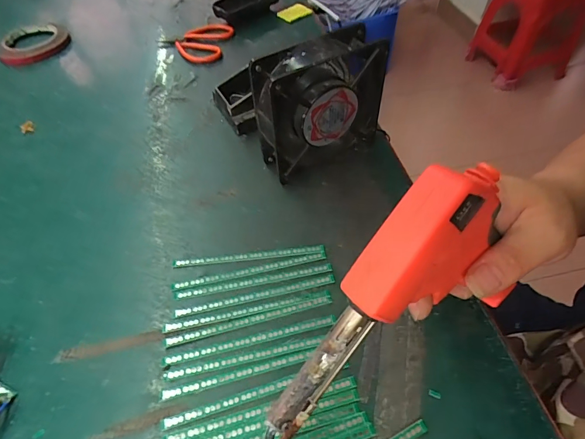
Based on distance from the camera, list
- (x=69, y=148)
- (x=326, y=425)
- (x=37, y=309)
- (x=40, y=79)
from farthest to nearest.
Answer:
(x=40, y=79), (x=69, y=148), (x=37, y=309), (x=326, y=425)

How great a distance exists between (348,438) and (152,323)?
170 mm

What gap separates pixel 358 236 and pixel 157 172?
0.746 feet

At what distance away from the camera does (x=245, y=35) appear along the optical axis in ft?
1.897

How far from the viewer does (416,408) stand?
9.93 inches

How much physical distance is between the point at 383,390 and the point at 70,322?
0.253 metres

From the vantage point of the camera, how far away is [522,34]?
5.661ft

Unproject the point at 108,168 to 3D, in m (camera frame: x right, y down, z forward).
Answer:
(-0.207, -0.057, 0.416)

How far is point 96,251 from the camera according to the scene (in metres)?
0.346

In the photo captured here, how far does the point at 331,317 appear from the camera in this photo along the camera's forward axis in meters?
0.292

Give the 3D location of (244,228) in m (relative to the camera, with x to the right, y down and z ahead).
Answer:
(-0.046, 0.009, 0.357)

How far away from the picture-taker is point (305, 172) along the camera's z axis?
15.63 inches

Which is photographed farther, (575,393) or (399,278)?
(575,393)

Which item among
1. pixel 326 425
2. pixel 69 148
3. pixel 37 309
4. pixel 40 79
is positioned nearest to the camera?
pixel 326 425

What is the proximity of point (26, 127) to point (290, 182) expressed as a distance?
34.3 centimetres

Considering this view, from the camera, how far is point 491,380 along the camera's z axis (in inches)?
10.28

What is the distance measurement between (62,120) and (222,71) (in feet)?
0.717

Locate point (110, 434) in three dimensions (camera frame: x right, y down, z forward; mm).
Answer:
(-124, 146, 252)

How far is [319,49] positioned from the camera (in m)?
0.316

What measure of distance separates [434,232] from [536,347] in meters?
0.316

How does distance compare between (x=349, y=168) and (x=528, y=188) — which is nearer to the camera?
(x=528, y=188)

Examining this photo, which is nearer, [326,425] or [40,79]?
[326,425]

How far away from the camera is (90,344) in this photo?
29.1 centimetres
